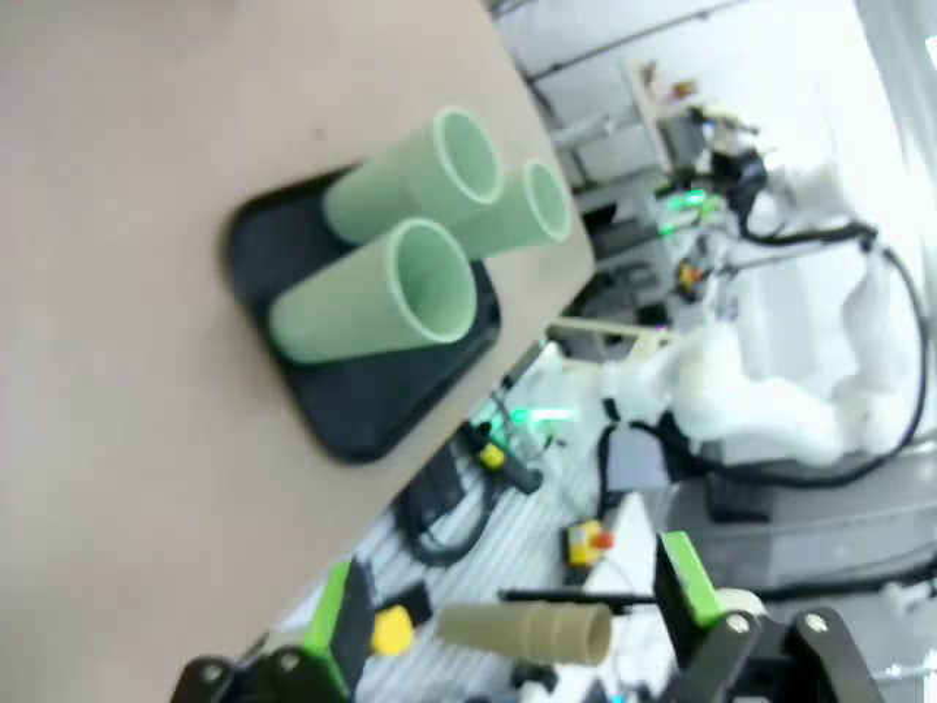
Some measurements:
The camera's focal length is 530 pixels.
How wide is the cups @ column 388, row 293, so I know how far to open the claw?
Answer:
The cups @ column 388, row 293: about 3.1 inches.
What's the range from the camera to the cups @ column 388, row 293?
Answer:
Around 13.2 inches.
